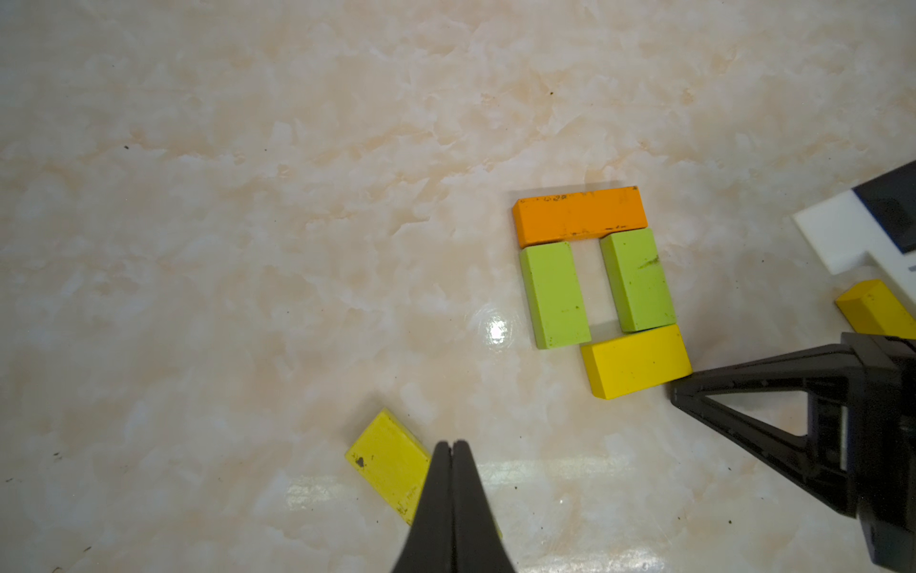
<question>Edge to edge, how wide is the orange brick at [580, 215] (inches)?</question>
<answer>Approximately 1.2in.</answer>
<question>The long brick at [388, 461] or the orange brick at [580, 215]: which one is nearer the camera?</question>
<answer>The long brick.</answer>
